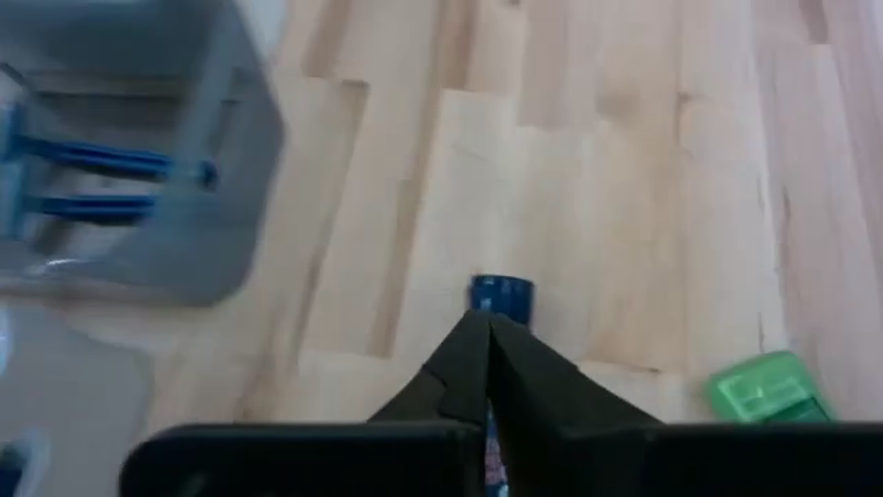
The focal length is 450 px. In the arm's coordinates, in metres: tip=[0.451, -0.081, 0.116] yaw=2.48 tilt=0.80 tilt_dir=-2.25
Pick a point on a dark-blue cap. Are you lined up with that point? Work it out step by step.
Dark-blue cap: pixel (501, 294)
Spot straight below the gripper: (467, 393)
Offset right in the picture ≈ 0.016 m
Offset up in the picture ≈ 0.039 m
Picture right, in the arm's axes = (cos(yaw), sin(yaw)) = (cos(2.48), sin(2.48)) = (-0.789, 0.614)
Picture up, in the arm's axes = (-sin(yaw), cos(yaw)) = (-0.614, -0.789)
Move = offset right · picture right + offset up · picture up = 0.016 · (-0.789, 0.614) + 0.039 · (-0.614, -0.789) = (-0.037, -0.021) m
Goal = tip + move = (0.451, -0.081) + (-0.037, -0.021) = (0.414, -0.102) m
Length of the move = √((-0.037)² + (-0.021)²) = 0.043 m
Lined up (within 0.02 m)? 0.043 ≥ 0.02, so no
